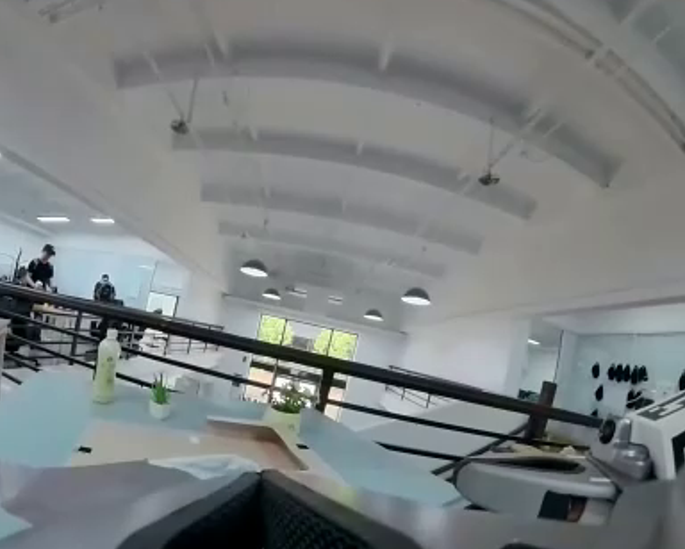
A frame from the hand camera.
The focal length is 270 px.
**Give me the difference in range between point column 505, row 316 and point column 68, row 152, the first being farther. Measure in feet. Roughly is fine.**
10 ft.

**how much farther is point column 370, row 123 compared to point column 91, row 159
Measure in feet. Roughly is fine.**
4 ft.

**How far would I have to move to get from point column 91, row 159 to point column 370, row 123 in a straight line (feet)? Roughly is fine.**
11 ft.

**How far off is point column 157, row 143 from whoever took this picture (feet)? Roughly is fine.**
11 ft.

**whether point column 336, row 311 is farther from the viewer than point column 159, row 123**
Yes.

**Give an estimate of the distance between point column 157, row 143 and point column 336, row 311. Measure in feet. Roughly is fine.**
16 ft.

